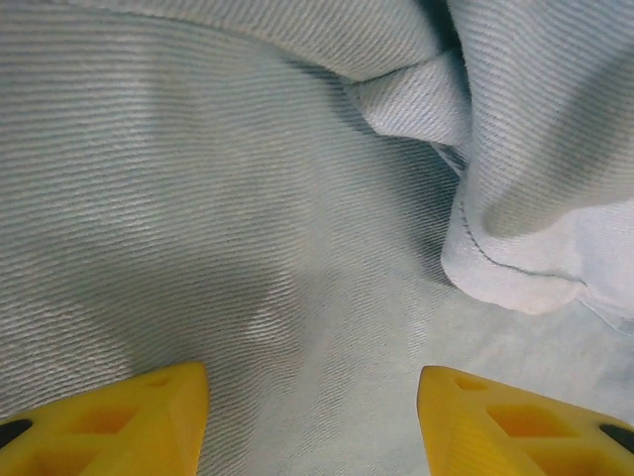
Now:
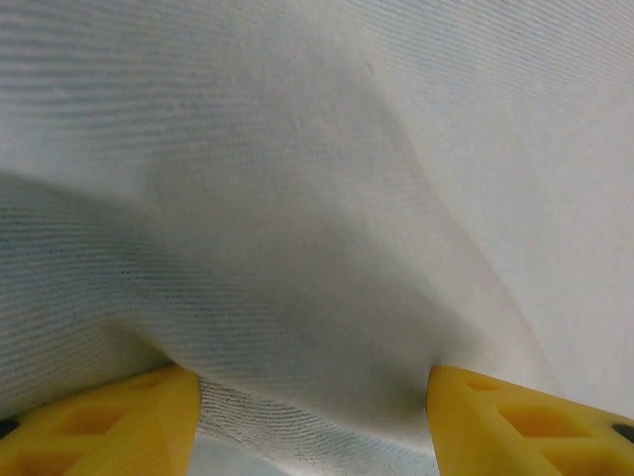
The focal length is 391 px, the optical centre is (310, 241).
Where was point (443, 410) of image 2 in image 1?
on the gripper
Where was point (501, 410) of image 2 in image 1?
on the gripper
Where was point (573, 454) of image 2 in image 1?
on the gripper
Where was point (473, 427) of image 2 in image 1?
on the gripper
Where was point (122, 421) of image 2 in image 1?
on the gripper
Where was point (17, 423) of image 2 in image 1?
on the gripper
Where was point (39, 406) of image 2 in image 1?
on the gripper
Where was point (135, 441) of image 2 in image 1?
on the gripper
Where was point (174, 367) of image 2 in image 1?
on the gripper
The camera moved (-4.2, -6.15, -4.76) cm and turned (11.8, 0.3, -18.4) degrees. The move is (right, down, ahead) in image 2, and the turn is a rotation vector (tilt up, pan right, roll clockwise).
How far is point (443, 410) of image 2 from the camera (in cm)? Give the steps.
In image 1: it moves with the camera, so can't triangulate
Depth by eye: about 8.4 cm
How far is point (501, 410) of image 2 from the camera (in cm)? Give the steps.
In image 1: it moves with the camera, so can't triangulate
Depth by eye: about 7.0 cm
